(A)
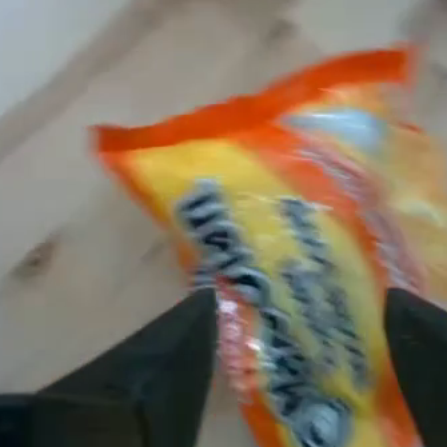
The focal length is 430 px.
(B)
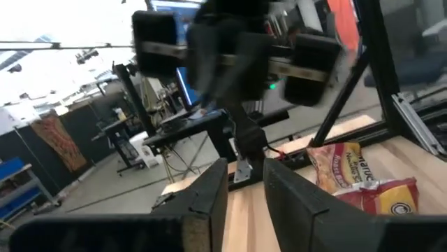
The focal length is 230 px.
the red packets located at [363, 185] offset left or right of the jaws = 0.17m to the right
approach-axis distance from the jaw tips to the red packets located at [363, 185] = 0.16m
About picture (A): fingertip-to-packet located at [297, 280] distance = 0.01m
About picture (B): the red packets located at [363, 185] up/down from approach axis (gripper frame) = 0.12m down
